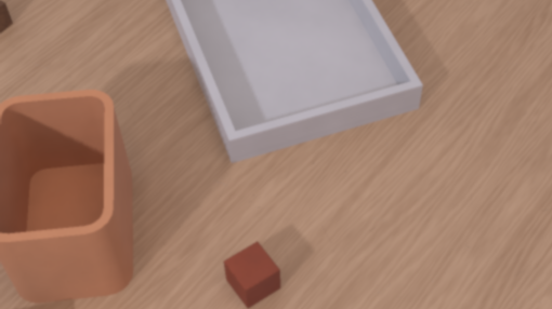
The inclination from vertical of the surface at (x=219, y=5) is 90 deg.
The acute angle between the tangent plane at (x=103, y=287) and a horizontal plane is 90 deg.
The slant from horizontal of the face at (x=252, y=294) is 90 deg.
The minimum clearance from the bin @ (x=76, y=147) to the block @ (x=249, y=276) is 0.061 metres.
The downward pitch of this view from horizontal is 53 deg.
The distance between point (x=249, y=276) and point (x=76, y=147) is 0.158 metres.
